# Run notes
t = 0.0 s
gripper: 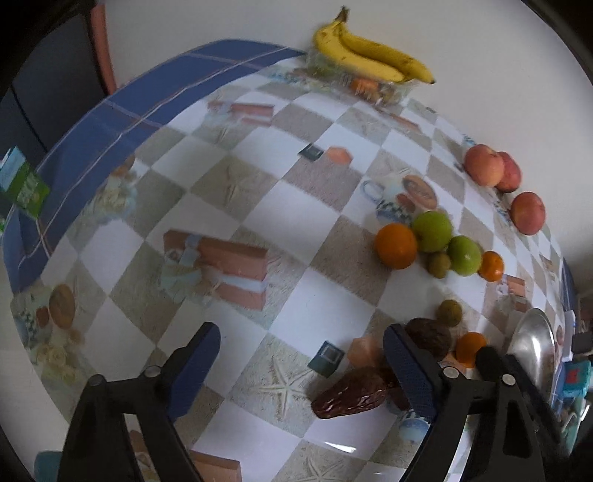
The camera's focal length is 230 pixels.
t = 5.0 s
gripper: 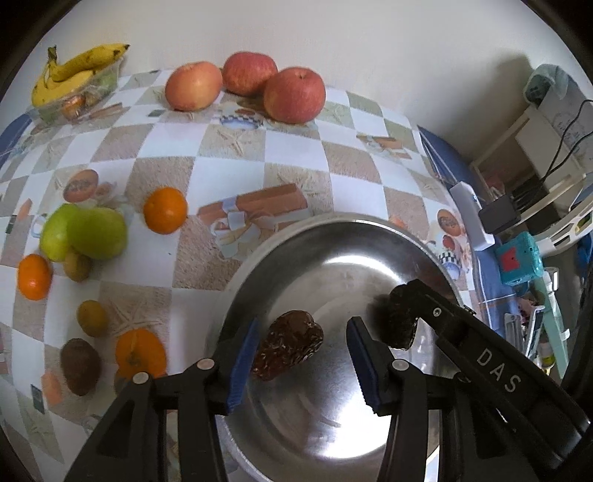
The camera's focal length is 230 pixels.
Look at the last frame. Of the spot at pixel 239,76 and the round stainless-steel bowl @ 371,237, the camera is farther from the spot at pixel 239,76.
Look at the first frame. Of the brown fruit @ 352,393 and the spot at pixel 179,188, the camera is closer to the brown fruit @ 352,393.
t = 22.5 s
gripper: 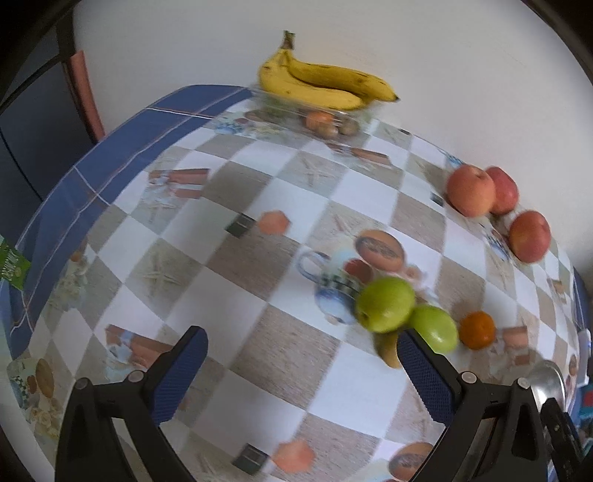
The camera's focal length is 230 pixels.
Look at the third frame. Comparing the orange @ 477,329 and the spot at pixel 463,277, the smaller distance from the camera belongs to the orange @ 477,329.
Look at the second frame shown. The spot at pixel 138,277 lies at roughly 140 millimeters from the camera.
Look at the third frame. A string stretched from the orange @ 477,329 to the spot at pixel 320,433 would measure 157 millimeters.
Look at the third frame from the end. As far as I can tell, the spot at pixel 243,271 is 174 millimeters from the camera.
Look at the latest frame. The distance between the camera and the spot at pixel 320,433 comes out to 132 millimeters.
